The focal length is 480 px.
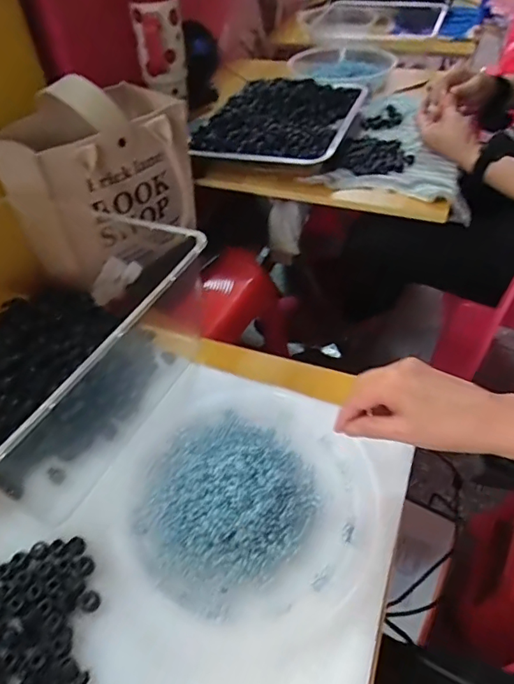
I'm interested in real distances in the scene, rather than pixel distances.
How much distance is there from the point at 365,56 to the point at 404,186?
1.787 ft

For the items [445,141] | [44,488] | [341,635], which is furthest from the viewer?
[445,141]

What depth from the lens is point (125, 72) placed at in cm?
87.6

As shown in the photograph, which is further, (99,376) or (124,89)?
(124,89)

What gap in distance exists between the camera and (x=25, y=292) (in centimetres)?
73.5

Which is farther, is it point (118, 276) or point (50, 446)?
point (118, 276)

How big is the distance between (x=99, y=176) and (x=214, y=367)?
0.321m

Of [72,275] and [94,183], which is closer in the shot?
[94,183]

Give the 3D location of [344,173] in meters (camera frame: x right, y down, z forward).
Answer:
(0.144, -0.279, 0.788)

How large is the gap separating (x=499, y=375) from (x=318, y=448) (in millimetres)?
895

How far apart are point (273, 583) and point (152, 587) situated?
0.347 feet

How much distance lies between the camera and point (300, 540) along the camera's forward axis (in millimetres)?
432

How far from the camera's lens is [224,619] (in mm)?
394

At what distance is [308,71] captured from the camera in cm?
111.5

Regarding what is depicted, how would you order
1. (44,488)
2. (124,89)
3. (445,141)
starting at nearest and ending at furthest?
(44,488)
(124,89)
(445,141)

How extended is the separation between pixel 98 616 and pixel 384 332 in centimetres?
106.7

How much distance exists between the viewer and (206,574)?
414mm

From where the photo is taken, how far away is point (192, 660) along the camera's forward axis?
1.234 feet

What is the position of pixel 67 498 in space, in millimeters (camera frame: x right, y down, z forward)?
(-188, 156, 471)

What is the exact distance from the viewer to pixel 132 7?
0.844m

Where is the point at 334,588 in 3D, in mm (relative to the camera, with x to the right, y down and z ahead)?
(67, 214, 411)

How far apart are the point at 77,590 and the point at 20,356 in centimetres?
28.7

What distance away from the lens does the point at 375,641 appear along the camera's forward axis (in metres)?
0.388
